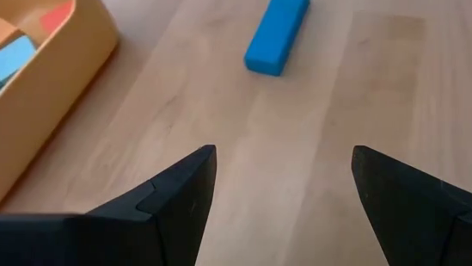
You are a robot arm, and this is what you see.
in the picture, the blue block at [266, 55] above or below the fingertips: above
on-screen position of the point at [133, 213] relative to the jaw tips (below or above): below
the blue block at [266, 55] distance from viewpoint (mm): 181
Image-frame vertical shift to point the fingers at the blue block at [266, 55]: up
